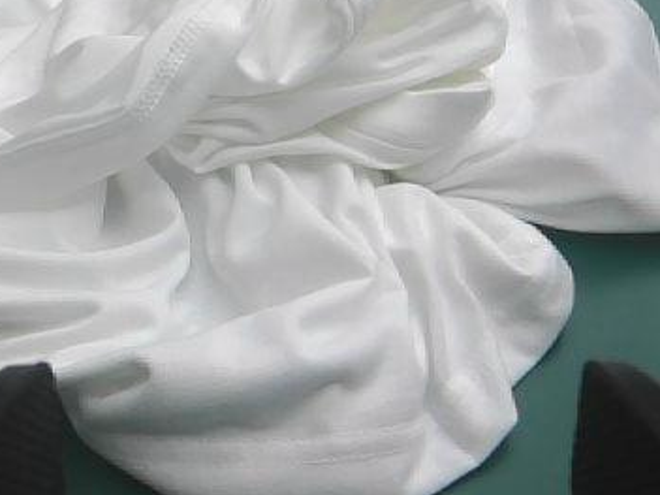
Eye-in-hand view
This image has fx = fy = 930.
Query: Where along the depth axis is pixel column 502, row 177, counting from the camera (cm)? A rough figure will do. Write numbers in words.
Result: thirty-two centimetres
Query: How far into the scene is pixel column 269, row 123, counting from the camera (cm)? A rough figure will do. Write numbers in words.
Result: thirty centimetres
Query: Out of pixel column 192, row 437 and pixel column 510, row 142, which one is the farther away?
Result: pixel column 510, row 142
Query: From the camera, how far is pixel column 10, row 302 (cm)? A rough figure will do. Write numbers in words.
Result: twenty-seven centimetres
